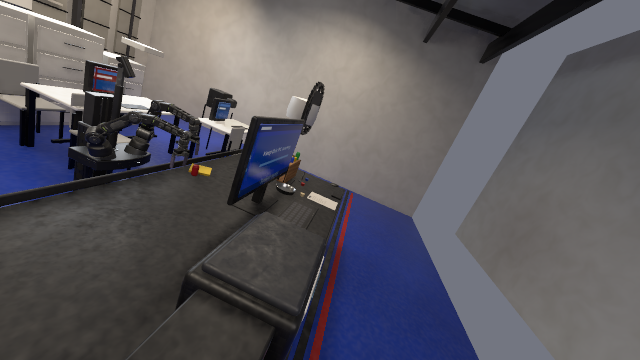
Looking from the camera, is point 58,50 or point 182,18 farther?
point 182,18

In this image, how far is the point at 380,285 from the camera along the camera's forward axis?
9.901 feet

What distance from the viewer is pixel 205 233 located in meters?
1.488

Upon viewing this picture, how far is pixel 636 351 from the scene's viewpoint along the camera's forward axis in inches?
91.78

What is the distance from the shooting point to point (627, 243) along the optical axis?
2753mm

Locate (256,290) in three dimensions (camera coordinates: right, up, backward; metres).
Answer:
(-0.215, -0.373, -0.807)

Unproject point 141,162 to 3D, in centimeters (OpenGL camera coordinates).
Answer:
(-154.0, 15.1, -206.1)

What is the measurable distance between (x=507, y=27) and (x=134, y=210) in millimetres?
6356

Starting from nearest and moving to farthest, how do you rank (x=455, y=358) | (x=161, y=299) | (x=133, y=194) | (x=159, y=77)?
(x=161, y=299)
(x=133, y=194)
(x=455, y=358)
(x=159, y=77)

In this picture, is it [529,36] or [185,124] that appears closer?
[529,36]

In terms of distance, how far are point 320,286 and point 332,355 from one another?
0.916 metres

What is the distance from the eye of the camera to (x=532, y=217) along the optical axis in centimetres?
418.1

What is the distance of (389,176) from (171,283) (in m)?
5.675

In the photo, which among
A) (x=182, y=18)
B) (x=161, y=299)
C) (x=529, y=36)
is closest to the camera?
(x=161, y=299)

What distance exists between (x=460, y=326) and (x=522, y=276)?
6.271ft

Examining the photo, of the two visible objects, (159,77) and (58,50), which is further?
(159,77)

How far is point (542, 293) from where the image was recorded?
11.326 feet

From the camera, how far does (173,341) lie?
2.080 feet

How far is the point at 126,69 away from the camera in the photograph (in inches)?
69.61

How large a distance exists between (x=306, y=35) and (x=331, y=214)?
5.116 meters

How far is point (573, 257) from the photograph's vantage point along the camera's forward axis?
325.3 centimetres

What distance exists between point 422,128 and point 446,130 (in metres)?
0.543

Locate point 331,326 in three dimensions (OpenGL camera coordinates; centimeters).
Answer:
(10.4, -133.0, -216.8)
